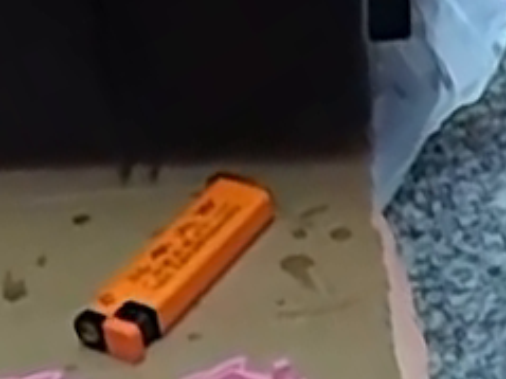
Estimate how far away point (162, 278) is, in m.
0.445
